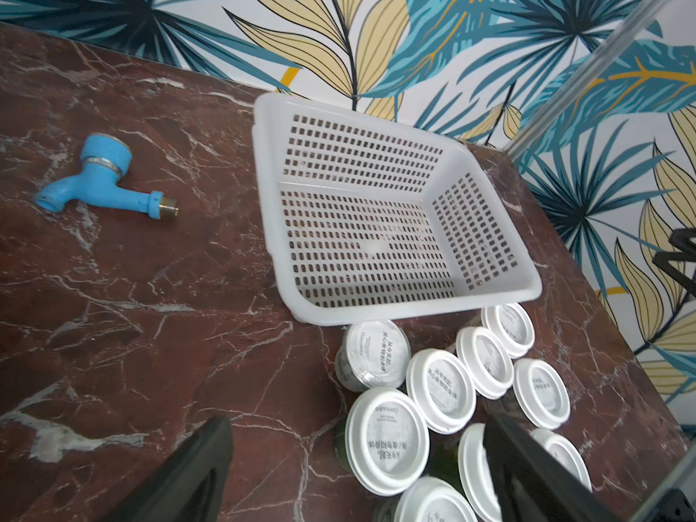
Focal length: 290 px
point [122, 320] further from lens than point [85, 406]

Yes.

How far away does point [118, 409] sit from the point where this was shot? (Unit: centimeters) Digits only.

23.7

what depth is point [609, 436] at
(Unit: centimeters) Digits only.

44.5

Looking at this photo, is point [85, 433] farther from the camera than point [663, 342]?

No.

Point [38, 368] is how far from the camera? (Unit: centimeters) Digits only.

23.0

